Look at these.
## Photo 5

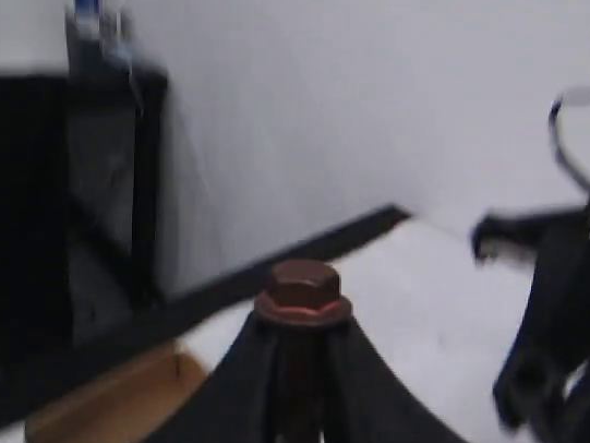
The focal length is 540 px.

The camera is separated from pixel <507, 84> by 660 mm.
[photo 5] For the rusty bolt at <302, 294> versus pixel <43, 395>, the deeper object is pixel <43, 395>.
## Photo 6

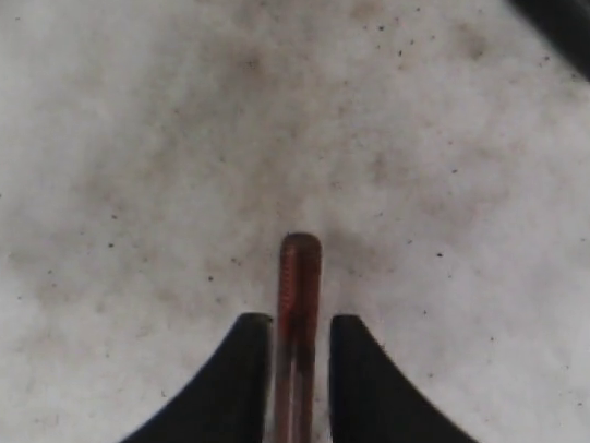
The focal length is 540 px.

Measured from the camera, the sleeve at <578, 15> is 120 mm away.
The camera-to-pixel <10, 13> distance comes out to 122 mm.
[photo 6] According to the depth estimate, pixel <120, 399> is 145 mm from the camera.
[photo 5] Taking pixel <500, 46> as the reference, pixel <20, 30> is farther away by 456 mm.
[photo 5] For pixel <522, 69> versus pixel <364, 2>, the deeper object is pixel <364, 2>.
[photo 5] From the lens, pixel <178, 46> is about 1113 mm away.
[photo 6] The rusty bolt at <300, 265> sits 123 mm from the camera.
